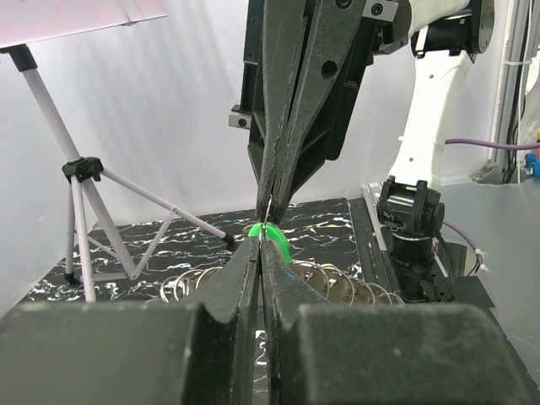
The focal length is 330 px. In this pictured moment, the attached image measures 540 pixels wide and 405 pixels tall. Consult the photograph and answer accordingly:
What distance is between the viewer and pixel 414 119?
0.473 m

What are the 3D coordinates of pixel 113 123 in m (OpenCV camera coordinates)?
(-0.357, -0.194, 0.781)

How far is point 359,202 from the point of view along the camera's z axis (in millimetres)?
767

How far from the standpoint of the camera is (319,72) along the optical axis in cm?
16.2

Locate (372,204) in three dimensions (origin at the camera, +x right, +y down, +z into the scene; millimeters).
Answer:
(243, -1, 739)

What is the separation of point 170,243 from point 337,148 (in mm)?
632

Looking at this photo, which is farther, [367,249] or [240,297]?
[367,249]

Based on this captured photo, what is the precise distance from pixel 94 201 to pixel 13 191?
0.325 meters

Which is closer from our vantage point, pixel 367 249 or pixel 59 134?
pixel 59 134

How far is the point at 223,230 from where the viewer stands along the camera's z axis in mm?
773

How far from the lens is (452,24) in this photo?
16.88 inches

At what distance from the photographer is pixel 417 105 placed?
471mm

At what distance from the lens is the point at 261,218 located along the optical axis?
159 mm

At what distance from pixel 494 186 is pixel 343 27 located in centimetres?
71.4

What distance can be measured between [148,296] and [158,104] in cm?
42.0

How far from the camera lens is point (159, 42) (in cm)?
67.6

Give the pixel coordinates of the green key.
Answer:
(277, 238)

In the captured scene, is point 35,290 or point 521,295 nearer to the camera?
point 521,295
